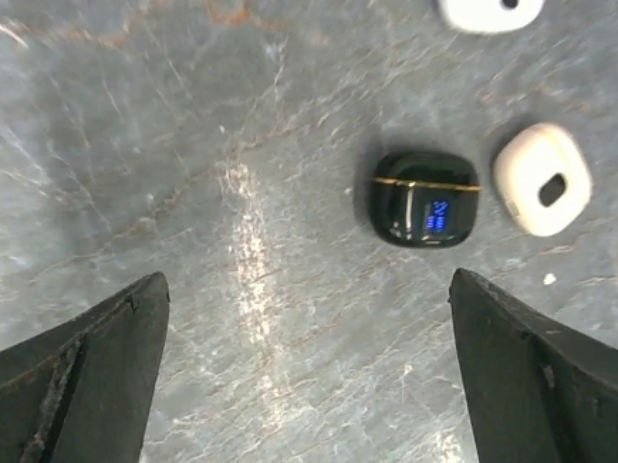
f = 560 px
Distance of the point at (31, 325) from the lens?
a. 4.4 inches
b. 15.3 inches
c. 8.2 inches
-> c.
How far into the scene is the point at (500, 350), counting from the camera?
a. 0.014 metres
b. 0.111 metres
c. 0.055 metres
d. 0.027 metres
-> b.
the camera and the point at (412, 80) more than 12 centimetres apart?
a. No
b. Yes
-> b.
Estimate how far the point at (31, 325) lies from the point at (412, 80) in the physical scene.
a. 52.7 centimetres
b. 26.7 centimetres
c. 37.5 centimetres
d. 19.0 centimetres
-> d.
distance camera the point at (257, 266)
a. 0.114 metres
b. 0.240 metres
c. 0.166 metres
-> b.
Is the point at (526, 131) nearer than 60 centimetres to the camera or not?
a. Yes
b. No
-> a.
